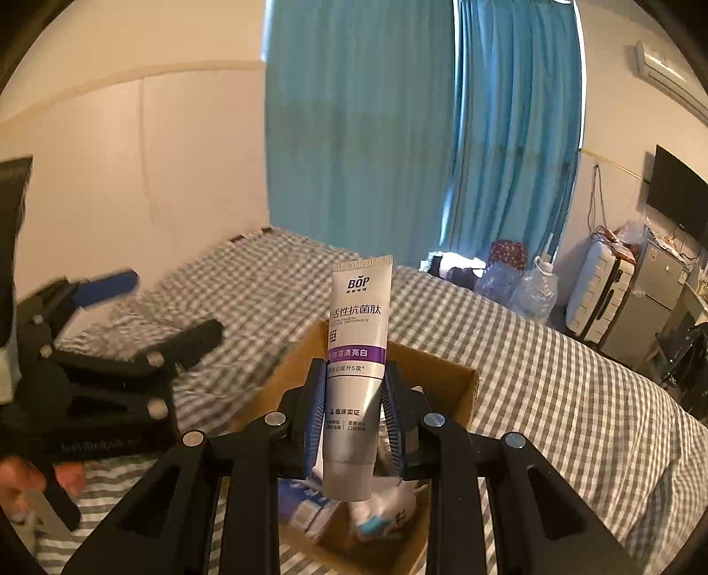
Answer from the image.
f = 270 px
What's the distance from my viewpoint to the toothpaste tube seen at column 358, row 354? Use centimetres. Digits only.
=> 11.1
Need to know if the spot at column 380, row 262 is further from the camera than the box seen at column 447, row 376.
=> no
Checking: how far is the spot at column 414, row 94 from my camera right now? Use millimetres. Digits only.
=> 1095
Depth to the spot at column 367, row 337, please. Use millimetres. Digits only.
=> 114
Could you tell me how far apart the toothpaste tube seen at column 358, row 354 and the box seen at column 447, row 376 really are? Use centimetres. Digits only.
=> 17.8
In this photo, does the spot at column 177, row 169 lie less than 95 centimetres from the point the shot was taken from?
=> yes
